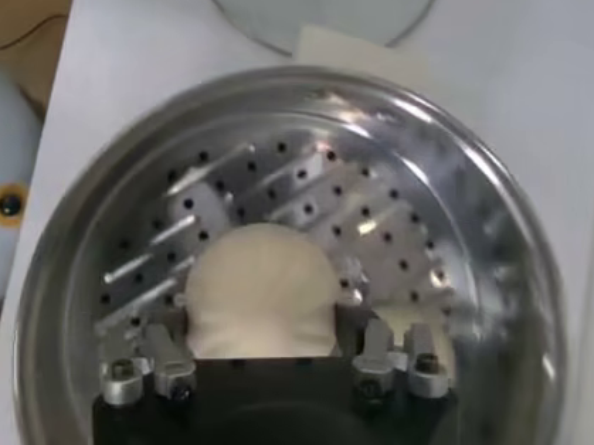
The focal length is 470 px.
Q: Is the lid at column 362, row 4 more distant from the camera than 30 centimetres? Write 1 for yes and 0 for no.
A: 1
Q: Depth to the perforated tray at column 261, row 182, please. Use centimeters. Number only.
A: 31.9
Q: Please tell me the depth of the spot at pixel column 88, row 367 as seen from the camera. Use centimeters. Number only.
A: 28.5
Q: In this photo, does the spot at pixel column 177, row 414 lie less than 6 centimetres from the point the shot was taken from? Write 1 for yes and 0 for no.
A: 0
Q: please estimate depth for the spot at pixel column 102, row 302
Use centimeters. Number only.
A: 29.2
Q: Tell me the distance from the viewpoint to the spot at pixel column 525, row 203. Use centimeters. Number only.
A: 27.1
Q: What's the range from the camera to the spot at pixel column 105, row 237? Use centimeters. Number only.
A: 29.1
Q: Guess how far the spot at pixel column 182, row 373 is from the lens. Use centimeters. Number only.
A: 14.6
